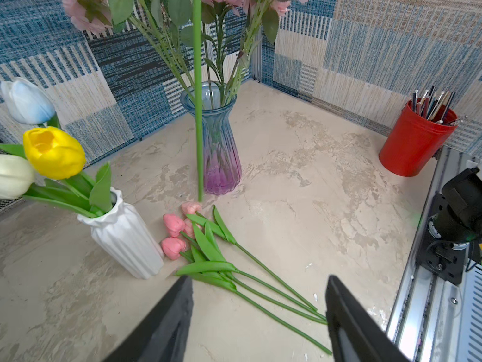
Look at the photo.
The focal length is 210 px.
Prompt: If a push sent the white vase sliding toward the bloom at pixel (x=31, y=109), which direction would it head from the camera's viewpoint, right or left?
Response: left

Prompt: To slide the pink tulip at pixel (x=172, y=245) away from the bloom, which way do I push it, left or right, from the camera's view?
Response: right

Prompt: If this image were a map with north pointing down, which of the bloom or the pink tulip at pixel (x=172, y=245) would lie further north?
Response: the pink tulip

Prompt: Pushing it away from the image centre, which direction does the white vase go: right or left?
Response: left

